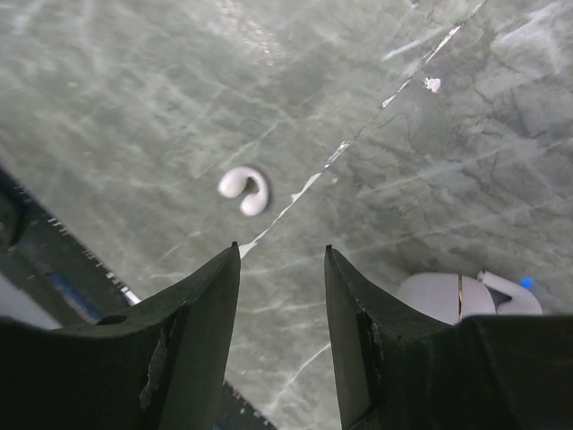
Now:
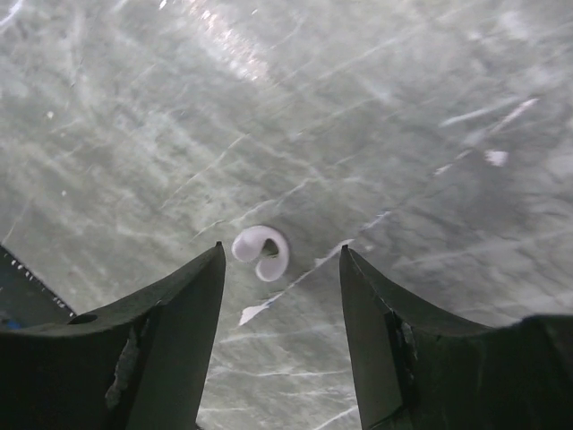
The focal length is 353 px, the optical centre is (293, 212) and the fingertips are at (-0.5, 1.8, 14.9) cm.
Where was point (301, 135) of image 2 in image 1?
[269, 81]
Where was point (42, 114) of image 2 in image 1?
[66, 84]
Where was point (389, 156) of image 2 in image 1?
[342, 92]
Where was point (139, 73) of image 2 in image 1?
[138, 40]
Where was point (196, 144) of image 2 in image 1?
[187, 98]
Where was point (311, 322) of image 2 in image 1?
[293, 255]
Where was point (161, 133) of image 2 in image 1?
[158, 91]
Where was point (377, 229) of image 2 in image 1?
[340, 162]
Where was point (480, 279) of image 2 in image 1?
[433, 203]
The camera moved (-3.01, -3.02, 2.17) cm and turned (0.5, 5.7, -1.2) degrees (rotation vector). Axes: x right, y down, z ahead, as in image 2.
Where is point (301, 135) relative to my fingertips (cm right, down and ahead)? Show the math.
Same point in image 1: (269, 81)
Lens distortion: small
With the camera's turn undone = (269, 81) rotated by (-0.5, -5.7, 1.2) degrees = (236, 82)
Parallax in x = 236 - 301 = -65 px
Pixels from centre = 236 - 293 = -57 px
Depth = (focal length · move right - pixels from centre · move ahead) / parallax = (353 · (-3.01) - (-57) · 2.17) / (-65) = (-1062.53 - (-123.69)) / (-65) = -938.84 / (-65) = 14.4 cm
Right of the camera = (x - centre x) · depth / focal length = (301 - 293) · 14.4 / 353 = 0.3 cm
Down from the camera = (y - centre y) · depth / focal length = (135 - 212) · 14.4 / 353 = -3.1 cm
From the fingertips = (right, down, depth) - fingertips = (0.3, -3.1, 14.4) - (-0.5, 1.8, 14.9) = (0.8, -4.9, -0.5) cm
Between the fingers? no
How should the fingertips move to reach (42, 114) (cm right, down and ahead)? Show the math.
Same point in image 1: (66, 84)
Lens distortion: small
With the camera's turn undone = (66, 84) rotated by (-0.5, -5.7, 1.2) degrees = (17, 73)
Parallax in y = 73 - 114 = -41 px
Pixels from centre = 73 - 212 = -139 px
Depth = (focal length · move down - pixels from centre · move ahead) / parallax = (353 · (-3.02) - (-139) · 2.17) / (-41) = (-1066.06 - (-301.63)) / (-41) = -764.43 / (-41) = 18.6 cm
Right of the camera ≈ -13.4 cm
Down from the camera ≈ -5.3 cm
From the fingertips = (right, down, depth) - fingertips = (-13.4, -5.3, 18.6) - (-0.5, 1.8, 14.9) = (-12.9, -7.1, 3.7) cm
Between the fingers? no
